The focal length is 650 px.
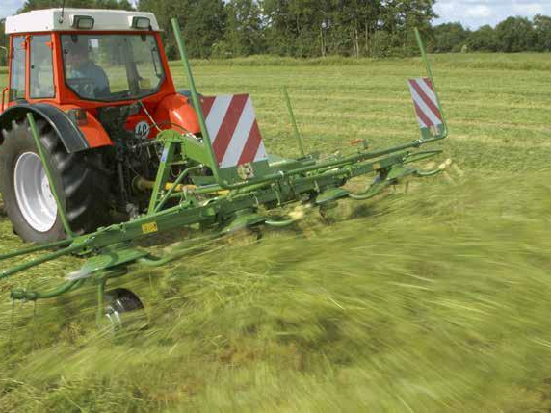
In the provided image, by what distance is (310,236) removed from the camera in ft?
12.8

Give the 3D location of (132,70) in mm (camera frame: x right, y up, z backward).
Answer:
(-1135, 1079, -5211)

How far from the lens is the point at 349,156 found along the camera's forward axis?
4603 mm

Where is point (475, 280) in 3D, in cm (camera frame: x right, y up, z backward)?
(88, -33, -286)

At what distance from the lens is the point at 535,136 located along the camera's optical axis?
8.76m

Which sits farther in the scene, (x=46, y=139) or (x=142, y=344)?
(x=46, y=139)

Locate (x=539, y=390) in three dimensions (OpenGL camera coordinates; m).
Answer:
(0.92, -0.64, -2.26)

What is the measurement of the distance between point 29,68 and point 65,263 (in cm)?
157

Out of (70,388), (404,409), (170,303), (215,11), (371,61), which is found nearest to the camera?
(404,409)

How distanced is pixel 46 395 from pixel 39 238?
233cm

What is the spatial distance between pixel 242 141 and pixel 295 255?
0.72 meters

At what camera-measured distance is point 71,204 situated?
4270 millimetres

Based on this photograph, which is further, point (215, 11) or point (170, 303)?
point (215, 11)

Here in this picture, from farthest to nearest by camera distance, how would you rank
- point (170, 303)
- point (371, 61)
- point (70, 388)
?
1. point (371, 61)
2. point (170, 303)
3. point (70, 388)

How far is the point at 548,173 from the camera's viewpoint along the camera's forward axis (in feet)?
14.3

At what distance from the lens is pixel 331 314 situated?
269cm

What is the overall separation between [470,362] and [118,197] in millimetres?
3104

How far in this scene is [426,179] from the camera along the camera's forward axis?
562cm

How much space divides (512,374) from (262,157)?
189cm

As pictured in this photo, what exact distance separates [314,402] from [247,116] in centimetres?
187

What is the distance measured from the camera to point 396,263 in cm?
309

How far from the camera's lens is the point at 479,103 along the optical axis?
1263 cm

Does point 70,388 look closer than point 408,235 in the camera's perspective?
Yes
